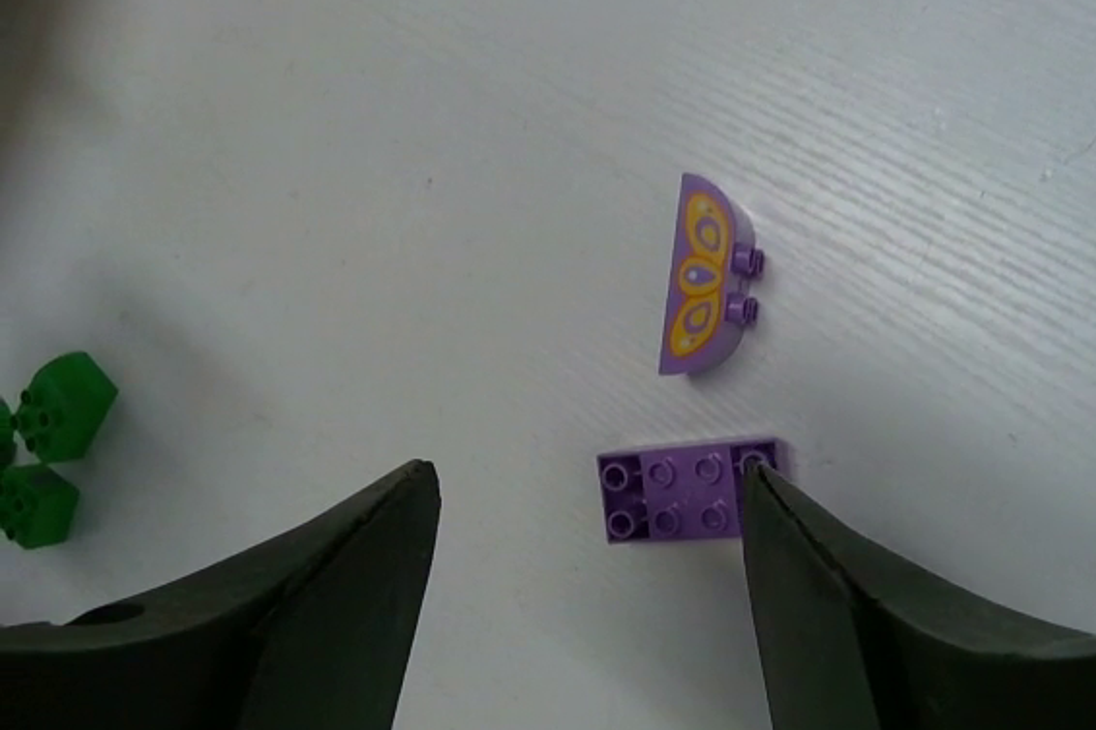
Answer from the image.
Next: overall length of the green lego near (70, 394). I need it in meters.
Estimated 0.054 m.
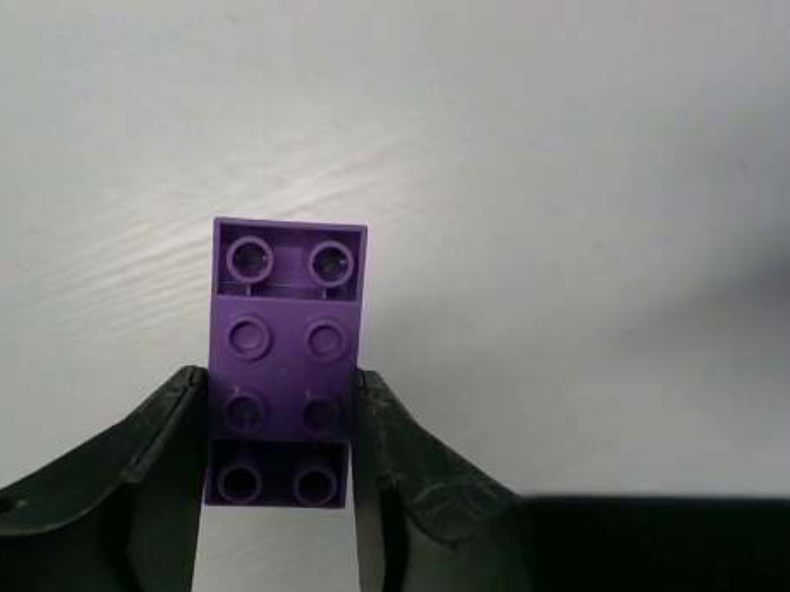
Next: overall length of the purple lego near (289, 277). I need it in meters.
Estimated 0.060 m.
